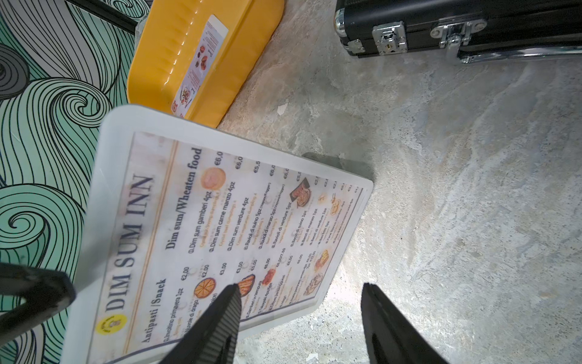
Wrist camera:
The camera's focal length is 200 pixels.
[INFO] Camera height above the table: 9.6 inches
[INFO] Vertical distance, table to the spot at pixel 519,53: 0.6 inches
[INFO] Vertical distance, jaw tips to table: 6.3 inches
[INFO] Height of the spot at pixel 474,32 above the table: 1.3 inches
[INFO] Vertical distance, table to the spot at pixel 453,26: 1.7 inches
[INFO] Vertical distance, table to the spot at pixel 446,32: 1.5 inches
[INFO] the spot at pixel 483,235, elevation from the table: 0.0 inches
